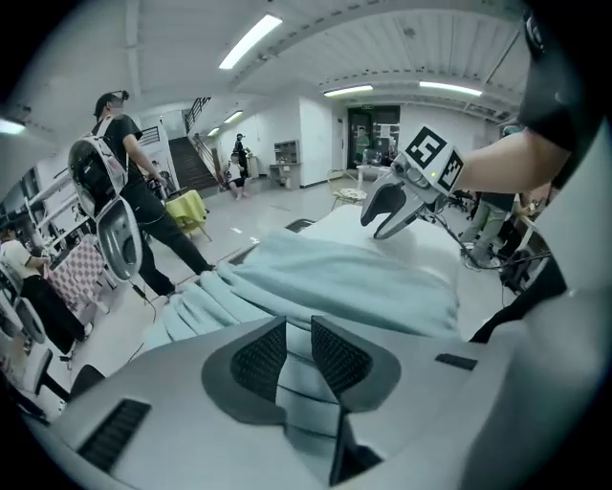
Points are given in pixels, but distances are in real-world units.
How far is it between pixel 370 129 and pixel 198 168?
659.3cm

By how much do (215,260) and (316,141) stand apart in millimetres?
4042

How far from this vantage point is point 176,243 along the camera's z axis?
92.0 cm

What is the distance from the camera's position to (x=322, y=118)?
3.375m

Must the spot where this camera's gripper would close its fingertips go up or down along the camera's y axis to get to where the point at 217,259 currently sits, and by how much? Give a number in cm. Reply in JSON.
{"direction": "down", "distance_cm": 11.3}

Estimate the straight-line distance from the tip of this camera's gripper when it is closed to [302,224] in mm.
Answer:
534

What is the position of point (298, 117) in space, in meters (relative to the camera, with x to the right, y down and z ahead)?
(-0.090, -3.183, 2.877)

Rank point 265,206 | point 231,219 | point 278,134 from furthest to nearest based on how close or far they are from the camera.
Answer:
point 278,134 > point 265,206 > point 231,219

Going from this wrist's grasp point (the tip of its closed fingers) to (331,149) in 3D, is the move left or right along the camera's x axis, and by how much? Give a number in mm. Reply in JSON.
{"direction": "right", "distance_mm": 944}

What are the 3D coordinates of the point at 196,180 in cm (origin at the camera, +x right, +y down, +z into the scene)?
(-383.6, -235.8, 427.0)

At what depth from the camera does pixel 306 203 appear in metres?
2.869

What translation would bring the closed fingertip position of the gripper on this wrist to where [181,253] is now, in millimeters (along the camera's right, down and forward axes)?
(-998, 10, 863)

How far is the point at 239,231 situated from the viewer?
2048 millimetres

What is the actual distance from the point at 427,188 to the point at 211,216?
10.734ft

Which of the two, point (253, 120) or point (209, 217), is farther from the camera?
point (253, 120)

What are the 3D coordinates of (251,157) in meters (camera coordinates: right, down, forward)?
(-1.706, -2.977, 4.288)

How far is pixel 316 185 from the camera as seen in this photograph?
422.2 cm

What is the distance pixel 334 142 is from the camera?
4.155 m

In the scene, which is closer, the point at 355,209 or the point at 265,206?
the point at 355,209

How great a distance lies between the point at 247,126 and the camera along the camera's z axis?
3.956 m

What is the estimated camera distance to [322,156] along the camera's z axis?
400.7 cm

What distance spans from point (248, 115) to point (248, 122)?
0.767 feet

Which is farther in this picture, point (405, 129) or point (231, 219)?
point (405, 129)

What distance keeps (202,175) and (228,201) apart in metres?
2.628

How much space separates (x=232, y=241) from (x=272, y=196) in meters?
1.980

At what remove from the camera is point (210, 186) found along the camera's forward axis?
14.889ft

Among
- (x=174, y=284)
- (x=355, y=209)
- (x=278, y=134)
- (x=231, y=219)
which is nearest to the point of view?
(x=355, y=209)
